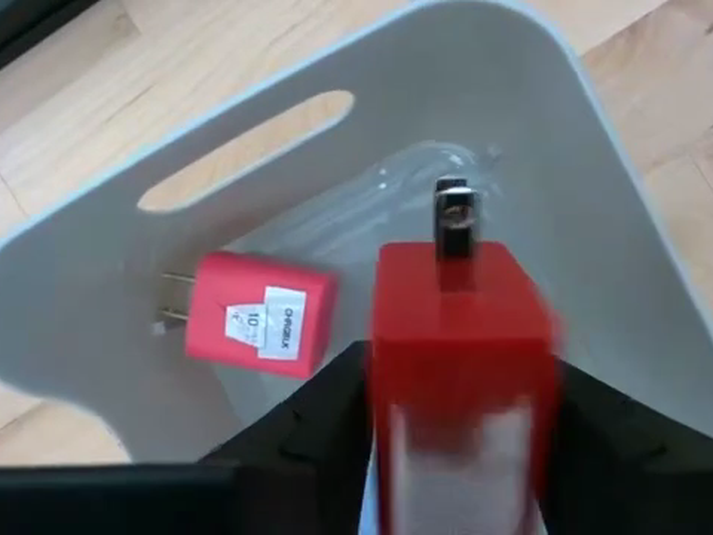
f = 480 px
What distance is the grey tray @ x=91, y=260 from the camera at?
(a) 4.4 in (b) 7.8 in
a

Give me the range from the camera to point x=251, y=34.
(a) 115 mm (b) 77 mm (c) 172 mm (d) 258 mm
c

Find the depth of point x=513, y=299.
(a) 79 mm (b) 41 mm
a

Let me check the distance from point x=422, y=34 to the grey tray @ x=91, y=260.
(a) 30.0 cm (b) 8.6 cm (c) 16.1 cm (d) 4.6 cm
b

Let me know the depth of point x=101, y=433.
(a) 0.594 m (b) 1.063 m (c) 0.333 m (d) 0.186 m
d

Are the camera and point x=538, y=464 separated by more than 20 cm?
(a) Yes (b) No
b

